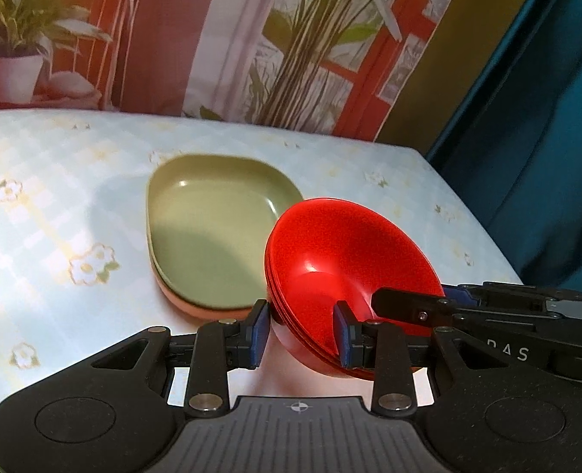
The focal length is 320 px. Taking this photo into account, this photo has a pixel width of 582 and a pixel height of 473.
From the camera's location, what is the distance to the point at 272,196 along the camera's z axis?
315mm

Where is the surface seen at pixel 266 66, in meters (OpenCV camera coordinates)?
(-0.041, -0.277, 0.475)

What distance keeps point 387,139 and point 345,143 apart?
0.187 metres

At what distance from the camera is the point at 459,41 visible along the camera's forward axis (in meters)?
0.548

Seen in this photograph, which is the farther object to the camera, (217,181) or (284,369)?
(217,181)

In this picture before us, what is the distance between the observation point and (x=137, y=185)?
0.306 m

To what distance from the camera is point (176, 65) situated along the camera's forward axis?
0.437m

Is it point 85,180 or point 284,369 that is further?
point 85,180

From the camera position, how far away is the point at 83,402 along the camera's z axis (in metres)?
0.052

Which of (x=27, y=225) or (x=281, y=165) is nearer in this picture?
(x=27, y=225)

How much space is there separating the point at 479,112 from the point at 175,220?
717 millimetres

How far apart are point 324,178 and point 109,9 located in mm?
416

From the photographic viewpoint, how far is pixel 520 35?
49.9cm

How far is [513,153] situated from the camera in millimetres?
473

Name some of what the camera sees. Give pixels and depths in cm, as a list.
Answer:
- orange plate (186, 306): 20.9 cm
- pale blue flowered cloth (49, 207): 24.5 cm
- teal curtain (564, 113): 34.0 cm
- green plate (212, 233): 27.3 cm

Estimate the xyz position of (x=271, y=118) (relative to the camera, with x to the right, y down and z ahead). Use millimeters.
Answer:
(-36, -213, 558)

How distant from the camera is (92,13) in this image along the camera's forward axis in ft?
1.042

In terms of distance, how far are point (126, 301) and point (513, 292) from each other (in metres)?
0.281
